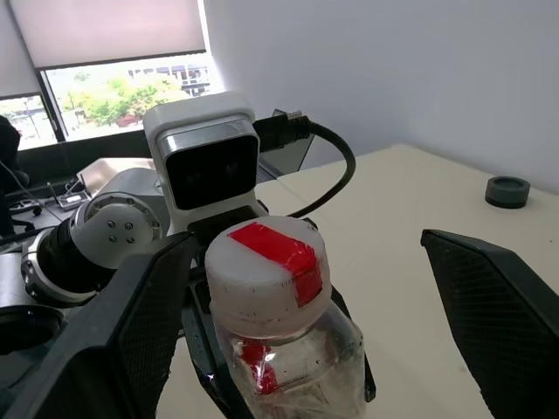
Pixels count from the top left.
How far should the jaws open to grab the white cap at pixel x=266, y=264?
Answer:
35 millimetres
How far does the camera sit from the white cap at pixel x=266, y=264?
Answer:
95 millimetres
